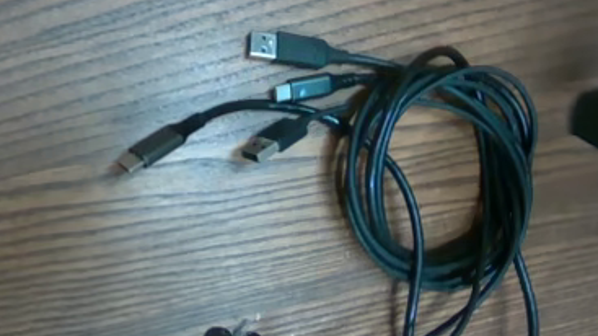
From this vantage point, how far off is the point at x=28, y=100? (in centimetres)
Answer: Roughly 21.5 cm from the viewpoint.
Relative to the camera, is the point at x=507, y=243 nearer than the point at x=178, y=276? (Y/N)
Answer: N
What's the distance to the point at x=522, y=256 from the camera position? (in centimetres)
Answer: Roughly 28.1 cm from the viewpoint.
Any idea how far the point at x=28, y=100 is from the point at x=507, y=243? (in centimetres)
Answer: Close to 24.0 cm.
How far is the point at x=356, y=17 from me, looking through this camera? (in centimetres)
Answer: About 26.8 cm.
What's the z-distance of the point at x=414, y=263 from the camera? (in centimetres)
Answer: The camera is 26.4 cm from the point at x=414, y=263.
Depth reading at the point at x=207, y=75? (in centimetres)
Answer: Roughly 24.2 cm.
